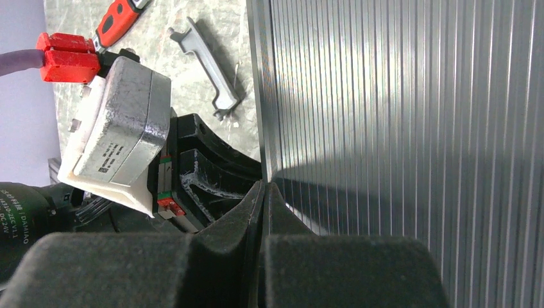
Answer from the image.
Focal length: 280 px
farther from camera (the surface at [221, 53] vs the surface at [46, 179]):
the surface at [46, 179]
sensor-to-surface at [174, 129] distance:
16.8cm
the surface at [252, 169] camera depth:
20.2cm
estimated depth of the surface at [126, 194]:
13.2cm
distance the surface at [126, 194] to the surface at [221, 53]:
19.8cm
sensor-to-surface at [61, 17] distance:
48.4cm
depth reading for the surface at [247, 166]:
20.1cm
